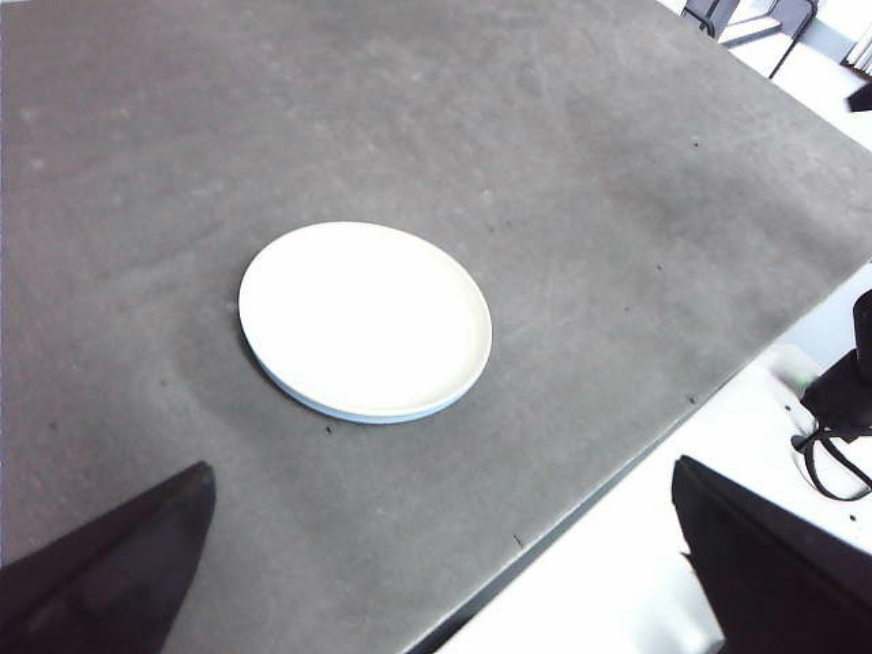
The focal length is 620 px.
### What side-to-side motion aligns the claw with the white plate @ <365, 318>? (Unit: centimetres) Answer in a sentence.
Seen from the wrist camera, the white plate @ <365, 318> is offset from the fingertips by 6.9 cm to the left.

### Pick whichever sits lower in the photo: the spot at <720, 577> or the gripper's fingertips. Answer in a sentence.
The spot at <720, 577> is lower in the photo.

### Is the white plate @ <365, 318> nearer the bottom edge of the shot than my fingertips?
No.

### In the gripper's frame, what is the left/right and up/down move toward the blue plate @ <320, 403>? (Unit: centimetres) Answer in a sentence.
In the gripper's frame, pointing the fingers straight at the blue plate @ <320, 403> calls for a shift of 9.4 cm to the left and 14.3 cm down.

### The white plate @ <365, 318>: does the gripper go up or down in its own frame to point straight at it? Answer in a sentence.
For pointing at the white plate @ <365, 318>, the required vertical shift in the gripper's own frame is down.

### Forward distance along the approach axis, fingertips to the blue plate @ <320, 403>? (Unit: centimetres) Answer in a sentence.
For the fingertips to be even with the blue plate @ <320, 403>, the arm must advance 30.5 cm.

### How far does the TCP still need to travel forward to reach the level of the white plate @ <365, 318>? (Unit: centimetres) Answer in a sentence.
The along-axis distance from the fingertips to the white plate @ <365, 318> works out to 38.5 cm.

